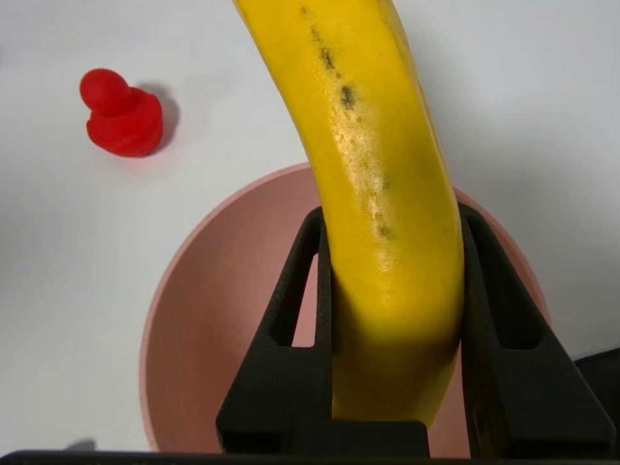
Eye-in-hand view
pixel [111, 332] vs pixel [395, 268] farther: pixel [111, 332]
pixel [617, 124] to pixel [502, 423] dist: 27.6 cm
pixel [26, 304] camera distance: 25.4 cm
